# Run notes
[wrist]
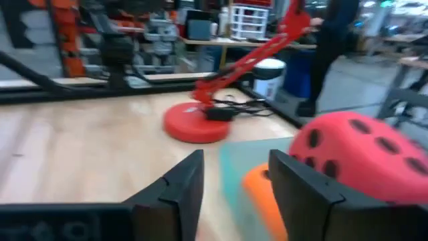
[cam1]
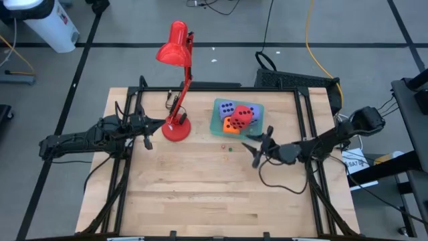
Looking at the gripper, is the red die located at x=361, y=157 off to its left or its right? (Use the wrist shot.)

Right for the red die located at x=361, y=157.

